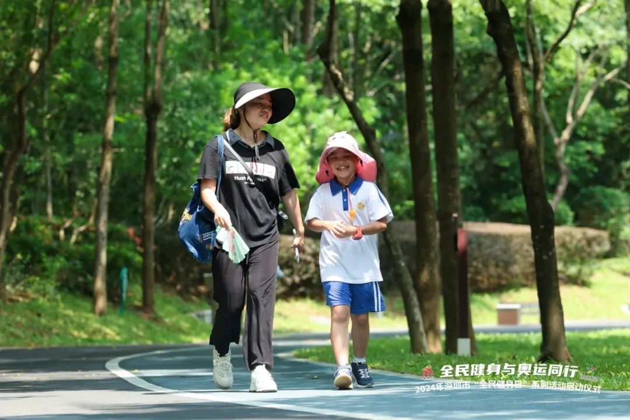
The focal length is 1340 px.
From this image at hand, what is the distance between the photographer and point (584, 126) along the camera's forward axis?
50781 millimetres

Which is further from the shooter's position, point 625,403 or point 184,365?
point 184,365

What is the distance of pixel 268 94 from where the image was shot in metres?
10.5

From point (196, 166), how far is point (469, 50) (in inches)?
530

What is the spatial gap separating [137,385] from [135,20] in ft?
85.9

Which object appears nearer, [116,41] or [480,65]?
[116,41]

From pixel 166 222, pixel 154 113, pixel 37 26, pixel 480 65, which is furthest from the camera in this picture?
pixel 480 65

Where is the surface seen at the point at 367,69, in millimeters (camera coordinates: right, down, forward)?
(1916, -5158, 49000)

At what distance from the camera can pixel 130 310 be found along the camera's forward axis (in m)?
33.2

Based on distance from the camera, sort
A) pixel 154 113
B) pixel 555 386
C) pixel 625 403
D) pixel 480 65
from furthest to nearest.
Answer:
pixel 480 65 → pixel 154 113 → pixel 555 386 → pixel 625 403

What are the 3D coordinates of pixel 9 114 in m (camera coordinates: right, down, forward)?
(-7.09, -2.22, 31.02)

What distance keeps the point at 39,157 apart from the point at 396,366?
22.9m

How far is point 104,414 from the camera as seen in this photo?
330 inches

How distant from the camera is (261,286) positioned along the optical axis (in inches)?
405

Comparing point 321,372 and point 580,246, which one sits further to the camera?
point 580,246

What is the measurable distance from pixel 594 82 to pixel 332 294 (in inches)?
1346

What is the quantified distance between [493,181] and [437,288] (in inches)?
1378

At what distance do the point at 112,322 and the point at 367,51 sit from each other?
21209 mm

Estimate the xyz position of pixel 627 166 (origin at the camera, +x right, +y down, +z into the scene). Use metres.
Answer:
(12.74, -1.76, 54.47)

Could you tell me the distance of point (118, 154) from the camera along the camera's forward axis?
35.9 meters

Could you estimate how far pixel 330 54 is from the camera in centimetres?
1975

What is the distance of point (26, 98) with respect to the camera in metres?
28.5

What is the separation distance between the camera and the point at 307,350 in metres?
18.9
